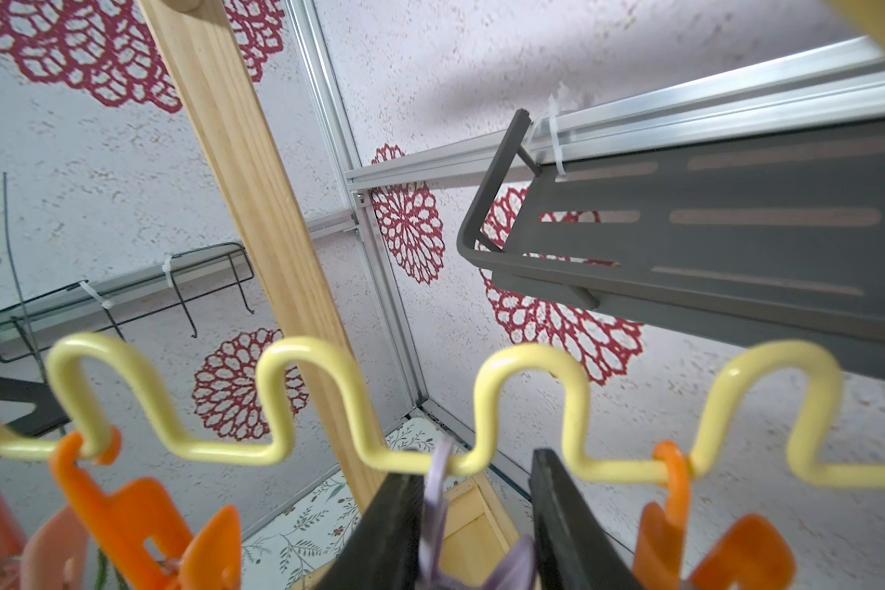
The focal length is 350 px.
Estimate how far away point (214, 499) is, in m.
0.539
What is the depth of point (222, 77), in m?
0.231
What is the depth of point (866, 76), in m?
0.140
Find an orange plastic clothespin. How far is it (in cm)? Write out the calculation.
Location: (662, 521)
Edge pixels: (642, 513), (687, 519)
Apparent size = sqrt((687 - 642)^2 + (519 - 513)^2) = 45 px
Physical size: about 1.0 cm
Distance = focal length * physical size / apparent size = 350 * 1.0 / 45 = 7.8 cm
